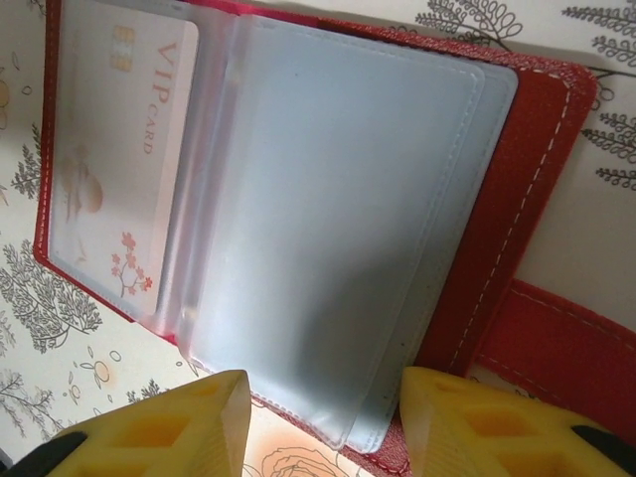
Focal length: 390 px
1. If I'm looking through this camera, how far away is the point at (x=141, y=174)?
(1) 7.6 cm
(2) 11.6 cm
2
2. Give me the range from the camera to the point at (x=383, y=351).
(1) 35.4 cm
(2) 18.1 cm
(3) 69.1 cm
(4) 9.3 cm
4
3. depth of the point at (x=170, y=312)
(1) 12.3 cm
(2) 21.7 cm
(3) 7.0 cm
1
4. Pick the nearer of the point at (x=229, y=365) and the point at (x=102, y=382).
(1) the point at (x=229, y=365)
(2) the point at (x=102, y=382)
1
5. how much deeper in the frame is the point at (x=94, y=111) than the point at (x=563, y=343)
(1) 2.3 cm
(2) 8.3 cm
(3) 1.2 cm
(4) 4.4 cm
4
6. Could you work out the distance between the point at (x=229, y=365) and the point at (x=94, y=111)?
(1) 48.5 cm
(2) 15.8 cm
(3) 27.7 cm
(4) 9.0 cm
4
